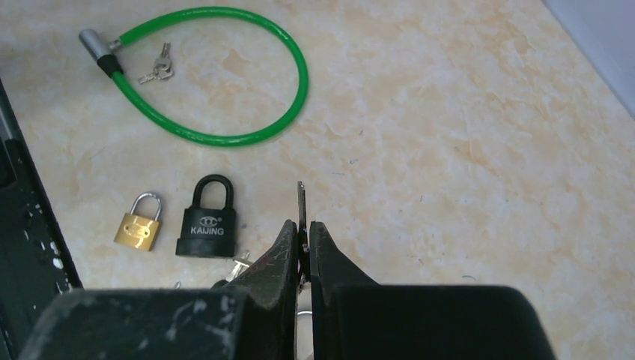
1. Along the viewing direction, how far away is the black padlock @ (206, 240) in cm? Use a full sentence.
The distance from the camera to the black padlock @ (206, 240) is 31.6 cm.
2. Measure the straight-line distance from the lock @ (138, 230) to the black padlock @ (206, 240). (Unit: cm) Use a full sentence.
The segment joining the lock @ (138, 230) and the black padlock @ (206, 240) has a length of 7.4 cm.
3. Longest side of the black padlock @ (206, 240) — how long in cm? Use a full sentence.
The object referred to as the black padlock @ (206, 240) is roughly 8.7 cm long.
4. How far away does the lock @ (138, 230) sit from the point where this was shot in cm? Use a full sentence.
In camera coordinates, the lock @ (138, 230) has a depth of 32.6 cm.
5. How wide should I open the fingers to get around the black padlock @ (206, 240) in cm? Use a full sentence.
From the image, the width of the black padlock @ (206, 240) is estimated at 5.1 cm.
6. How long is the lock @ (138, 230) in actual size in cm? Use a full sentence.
Measured end to end, the lock @ (138, 230) is approximately 5.8 cm.
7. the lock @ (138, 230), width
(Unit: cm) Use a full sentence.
To grasp the lock @ (138, 230), the gripper must open about 3.6 cm.
